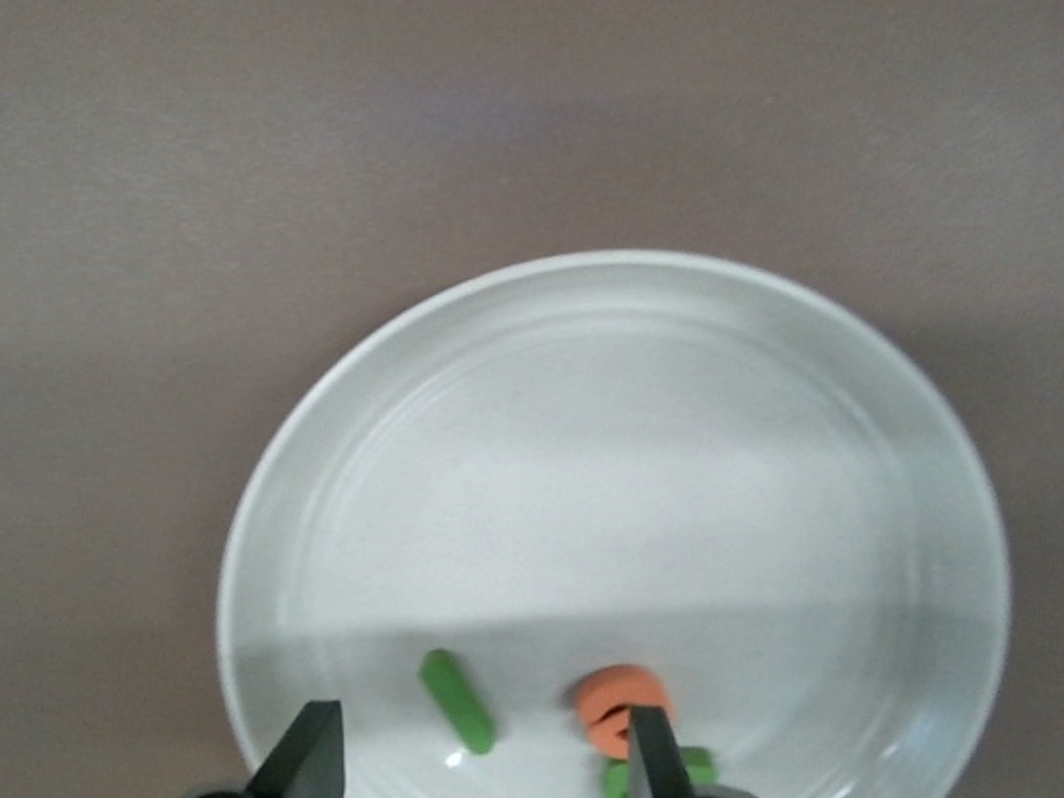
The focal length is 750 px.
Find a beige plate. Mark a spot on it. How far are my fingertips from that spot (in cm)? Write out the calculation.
Where the fingertips would meet: pixel (489, 742), depth: about 16.4 cm
Beige plate: pixel (399, 486), depth: about 19.8 cm
Ahead = object depth - fingertip depth = 19.8 - 16.4 = 3.4 cm
Right of the fingertips: about -2.6 cm
Down from the fingertips: about -5.5 cm
Distance = sqrt(ahead^2 + right^2 + down^2) = sqrt(3.4^2 + (-2.6)^2 + (-5.5)^2) = 7.0 cm
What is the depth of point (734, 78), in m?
0.181
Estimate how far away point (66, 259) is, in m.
0.189
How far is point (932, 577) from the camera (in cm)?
19.6
